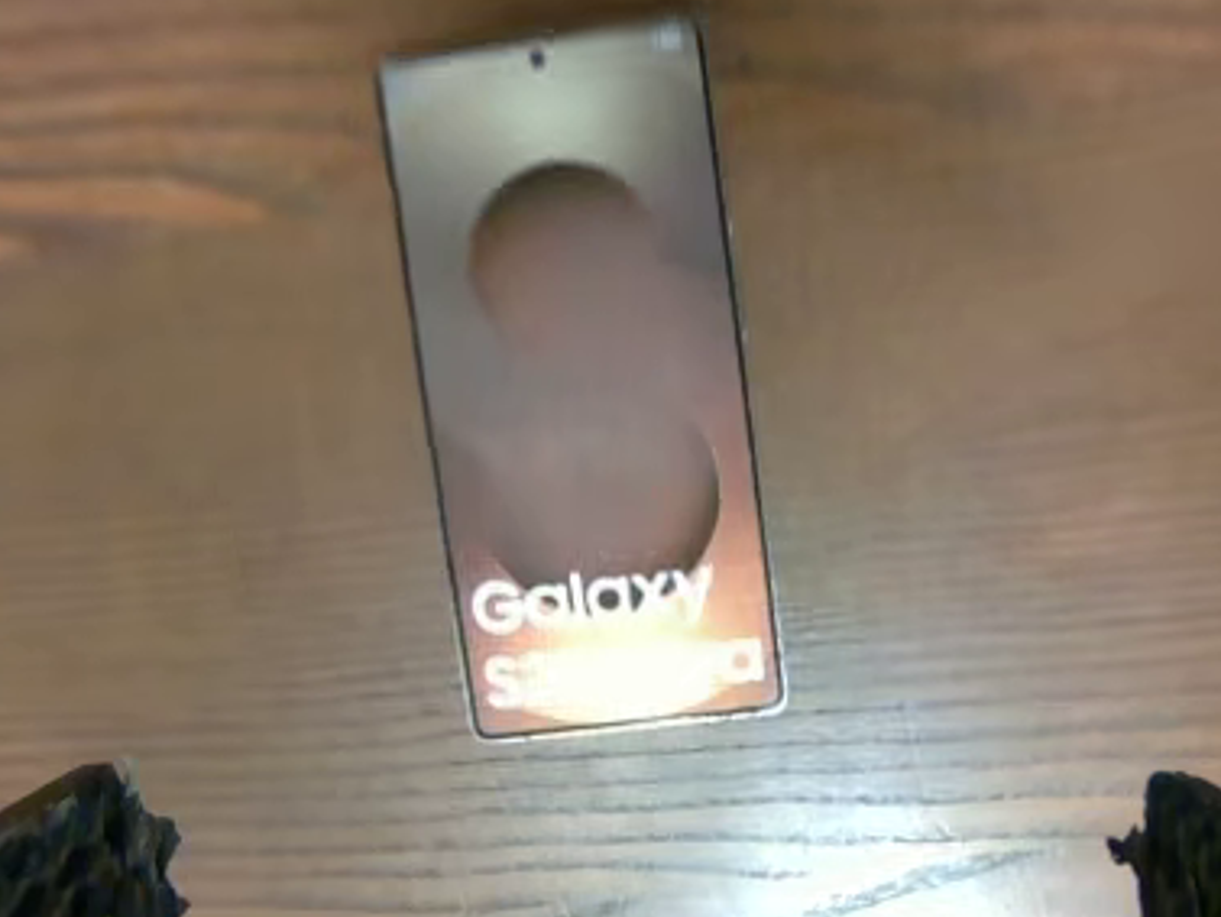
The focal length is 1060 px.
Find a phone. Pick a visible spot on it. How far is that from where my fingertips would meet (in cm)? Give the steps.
Where the fingertips would meet: pixel (655, 834), depth: about 9.5 cm
Phone: pixel (545, 131), depth: about 24.1 cm
Ahead = object depth - fingertip depth = 24.1 - 9.5 = 14.6 cm
Right of the fingertips: about -2.7 cm
Down from the fingertips: about -10.9 cm
Straight-line distance = sqrt(ahead^2 + right^2 + down^2) = sqrt(14.6^2 + (-2.7)^2 + (-10.9)^2) = 18.4 cm
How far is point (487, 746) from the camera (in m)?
0.265
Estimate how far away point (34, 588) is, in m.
0.264
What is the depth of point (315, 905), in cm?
26.9
